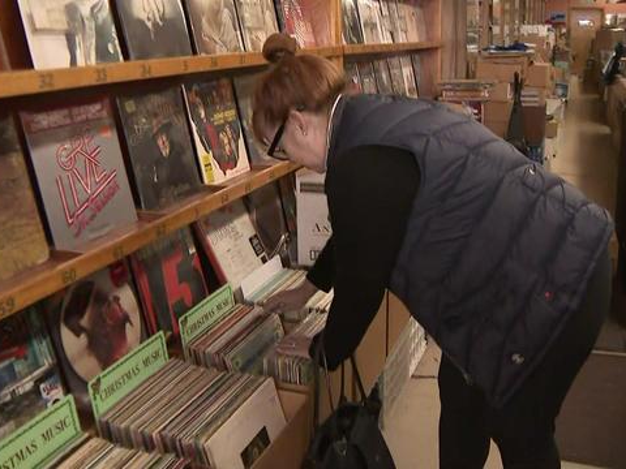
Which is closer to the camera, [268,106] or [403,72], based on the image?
[268,106]

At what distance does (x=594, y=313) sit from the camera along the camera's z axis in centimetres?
133

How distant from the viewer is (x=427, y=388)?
8.50 ft

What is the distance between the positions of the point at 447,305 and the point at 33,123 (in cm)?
90

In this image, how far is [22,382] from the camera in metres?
1.29

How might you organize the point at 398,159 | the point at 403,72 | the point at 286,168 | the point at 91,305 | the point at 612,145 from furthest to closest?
1. the point at 612,145
2. the point at 403,72
3. the point at 286,168
4. the point at 91,305
5. the point at 398,159

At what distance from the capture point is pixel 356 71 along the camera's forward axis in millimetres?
2882

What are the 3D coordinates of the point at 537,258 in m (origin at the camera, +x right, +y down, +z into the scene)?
(0.44, 0.05, 1.25)

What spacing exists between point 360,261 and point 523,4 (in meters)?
11.5

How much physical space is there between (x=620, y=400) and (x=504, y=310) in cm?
151

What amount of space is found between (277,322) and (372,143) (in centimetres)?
76

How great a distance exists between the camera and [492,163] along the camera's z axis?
124cm

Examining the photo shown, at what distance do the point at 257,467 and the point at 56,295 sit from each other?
1.87 feet

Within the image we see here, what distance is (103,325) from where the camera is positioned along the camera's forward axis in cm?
149

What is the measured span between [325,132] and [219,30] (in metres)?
0.65

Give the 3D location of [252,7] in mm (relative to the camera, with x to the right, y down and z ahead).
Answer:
(-185, -693, 1931)

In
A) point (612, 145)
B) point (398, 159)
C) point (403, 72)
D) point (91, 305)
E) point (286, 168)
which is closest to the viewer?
point (398, 159)

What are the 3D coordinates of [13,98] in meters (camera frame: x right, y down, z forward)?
(-0.59, -0.27, 1.24)

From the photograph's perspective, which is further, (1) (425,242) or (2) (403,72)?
(2) (403,72)

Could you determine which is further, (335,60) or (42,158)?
(335,60)

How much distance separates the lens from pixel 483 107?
4.23 meters

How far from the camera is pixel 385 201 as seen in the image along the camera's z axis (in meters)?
1.15

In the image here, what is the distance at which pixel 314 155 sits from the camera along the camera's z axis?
1.32 meters
